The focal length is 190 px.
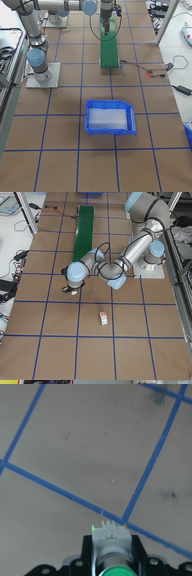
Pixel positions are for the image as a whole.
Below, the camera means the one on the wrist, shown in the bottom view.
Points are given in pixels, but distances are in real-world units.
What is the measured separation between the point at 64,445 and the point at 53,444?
2.3cm

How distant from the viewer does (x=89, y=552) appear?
0.130m

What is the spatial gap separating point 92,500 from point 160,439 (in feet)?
0.576

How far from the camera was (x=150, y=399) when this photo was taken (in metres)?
0.364

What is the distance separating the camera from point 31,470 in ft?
1.201

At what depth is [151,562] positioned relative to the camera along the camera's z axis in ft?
0.371

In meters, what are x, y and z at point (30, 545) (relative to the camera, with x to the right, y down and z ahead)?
(-0.124, 0.125, 0.352)

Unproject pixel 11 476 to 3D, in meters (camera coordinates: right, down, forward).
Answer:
(-0.167, -0.006, 0.367)

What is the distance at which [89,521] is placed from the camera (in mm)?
350

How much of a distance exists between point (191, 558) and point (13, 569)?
12.94 inches

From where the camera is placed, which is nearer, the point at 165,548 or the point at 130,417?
the point at 165,548

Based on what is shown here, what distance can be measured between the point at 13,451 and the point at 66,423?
12.0 centimetres

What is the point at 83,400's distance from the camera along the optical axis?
37.3 centimetres

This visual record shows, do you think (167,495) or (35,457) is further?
(35,457)

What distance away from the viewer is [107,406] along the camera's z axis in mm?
369

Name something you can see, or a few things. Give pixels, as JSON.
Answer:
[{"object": "button", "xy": [118, 571]}]

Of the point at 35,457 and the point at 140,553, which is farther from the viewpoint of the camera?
the point at 35,457

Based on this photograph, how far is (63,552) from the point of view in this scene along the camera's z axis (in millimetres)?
347
